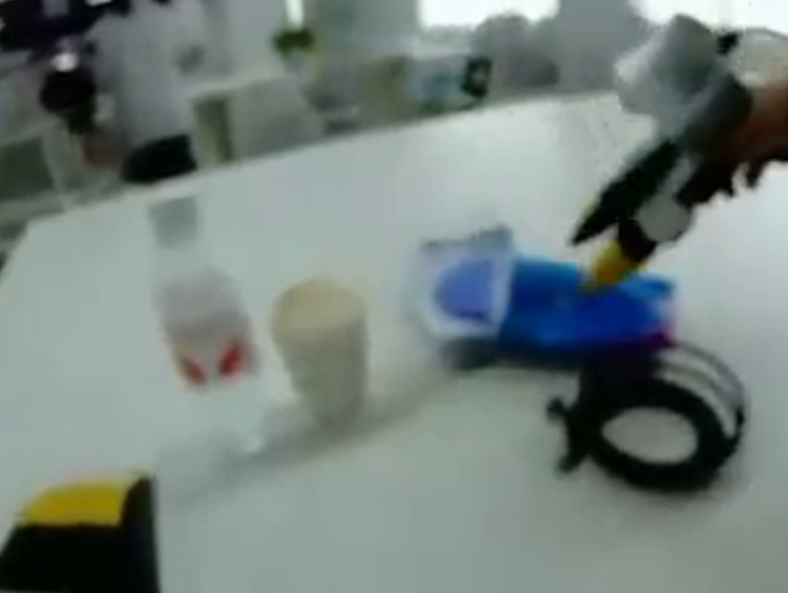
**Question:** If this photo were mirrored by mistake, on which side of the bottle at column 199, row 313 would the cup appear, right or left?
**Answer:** left

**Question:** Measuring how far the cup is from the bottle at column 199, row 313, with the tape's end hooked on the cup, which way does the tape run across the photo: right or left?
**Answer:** left

